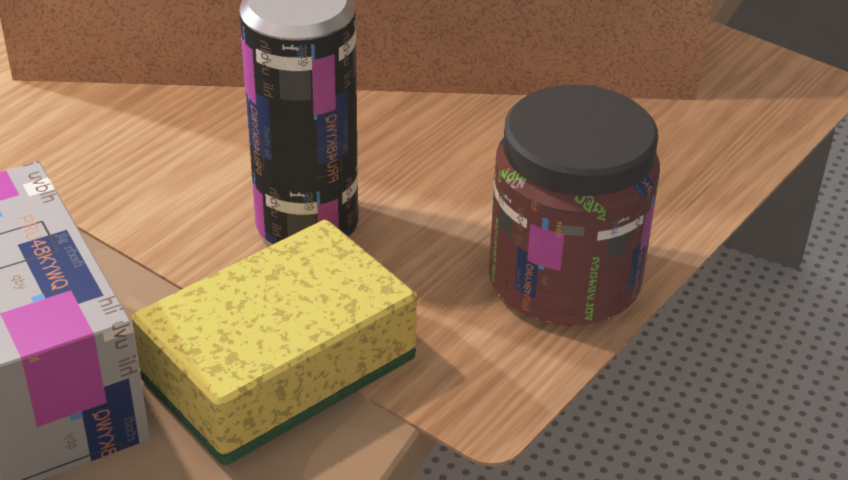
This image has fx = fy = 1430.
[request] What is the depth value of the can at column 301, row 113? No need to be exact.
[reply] About 26 inches.
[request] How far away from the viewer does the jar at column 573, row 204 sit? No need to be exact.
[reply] About 25 inches.
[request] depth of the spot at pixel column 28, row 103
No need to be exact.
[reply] About 32 inches.
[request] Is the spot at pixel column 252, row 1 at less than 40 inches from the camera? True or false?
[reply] True.
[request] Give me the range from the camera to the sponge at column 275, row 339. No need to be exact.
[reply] About 24 inches.
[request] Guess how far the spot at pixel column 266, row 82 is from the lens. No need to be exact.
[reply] About 26 inches.
